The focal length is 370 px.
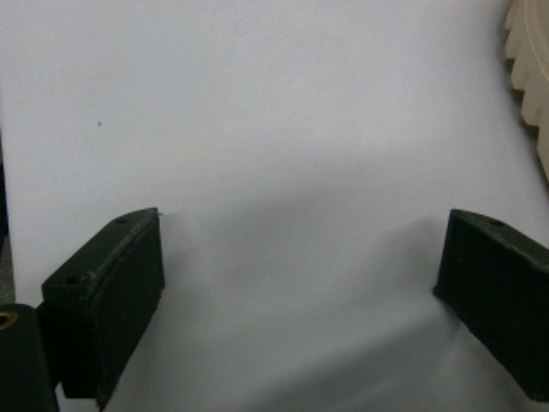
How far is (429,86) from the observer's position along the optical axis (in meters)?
0.139

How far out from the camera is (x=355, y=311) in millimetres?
103

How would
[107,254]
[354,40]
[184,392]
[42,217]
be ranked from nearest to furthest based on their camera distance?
1. [107,254]
2. [184,392]
3. [42,217]
4. [354,40]

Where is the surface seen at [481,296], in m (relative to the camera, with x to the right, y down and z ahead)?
(0.044, 0.019, 0.079)

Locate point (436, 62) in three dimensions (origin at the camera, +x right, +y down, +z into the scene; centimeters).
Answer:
(6.3, -5.6, 14.5)

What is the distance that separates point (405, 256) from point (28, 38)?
0.167m

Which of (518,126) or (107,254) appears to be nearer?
(107,254)

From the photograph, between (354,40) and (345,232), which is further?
(354,40)

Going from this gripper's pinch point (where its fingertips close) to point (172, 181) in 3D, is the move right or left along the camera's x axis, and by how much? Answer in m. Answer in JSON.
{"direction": "left", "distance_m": 0.041}

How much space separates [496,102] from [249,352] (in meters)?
0.123

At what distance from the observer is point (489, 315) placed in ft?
0.253

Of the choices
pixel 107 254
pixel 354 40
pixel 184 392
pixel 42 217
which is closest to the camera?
pixel 107 254

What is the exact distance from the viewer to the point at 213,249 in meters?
0.110

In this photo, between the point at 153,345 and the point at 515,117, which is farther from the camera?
the point at 515,117

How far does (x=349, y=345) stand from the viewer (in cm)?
9.9

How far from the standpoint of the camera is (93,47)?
0.485 feet

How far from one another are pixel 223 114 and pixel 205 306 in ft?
0.221

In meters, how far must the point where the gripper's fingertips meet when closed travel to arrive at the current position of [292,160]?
0.025

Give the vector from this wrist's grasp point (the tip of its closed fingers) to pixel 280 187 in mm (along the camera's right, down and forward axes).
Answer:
(-6, -13, 6)

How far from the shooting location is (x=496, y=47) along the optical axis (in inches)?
5.86

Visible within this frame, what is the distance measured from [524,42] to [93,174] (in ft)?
0.517

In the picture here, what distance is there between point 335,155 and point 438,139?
0.037 m

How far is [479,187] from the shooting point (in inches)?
4.74

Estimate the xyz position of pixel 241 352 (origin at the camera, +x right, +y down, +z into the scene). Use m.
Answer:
(-0.009, 0.039, 0.098)

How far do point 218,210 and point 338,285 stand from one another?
0.043m

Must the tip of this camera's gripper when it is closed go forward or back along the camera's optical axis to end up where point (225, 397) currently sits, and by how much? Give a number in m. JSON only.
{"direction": "back", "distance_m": 0.020}

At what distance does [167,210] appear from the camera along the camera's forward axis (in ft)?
0.379
